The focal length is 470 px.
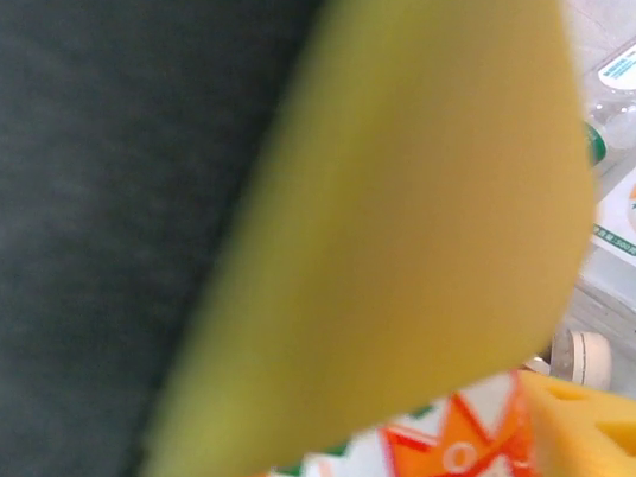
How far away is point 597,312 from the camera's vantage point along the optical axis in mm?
254

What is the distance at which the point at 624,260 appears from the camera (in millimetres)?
244

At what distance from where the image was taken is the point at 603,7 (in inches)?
16.90

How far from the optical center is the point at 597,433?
6.7cm

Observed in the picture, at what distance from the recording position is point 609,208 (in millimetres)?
262

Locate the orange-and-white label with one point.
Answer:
(423, 463)

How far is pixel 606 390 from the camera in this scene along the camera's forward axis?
0.25m

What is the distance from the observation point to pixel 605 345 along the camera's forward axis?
248 millimetres

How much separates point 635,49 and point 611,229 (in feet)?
0.48

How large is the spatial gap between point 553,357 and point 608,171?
0.15 metres

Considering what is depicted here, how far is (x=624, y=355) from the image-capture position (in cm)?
26.6

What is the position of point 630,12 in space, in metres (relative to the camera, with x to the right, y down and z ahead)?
(0.285, -0.206, 0.411)

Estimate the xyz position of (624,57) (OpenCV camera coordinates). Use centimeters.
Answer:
(21.0, -12.4, 31.0)
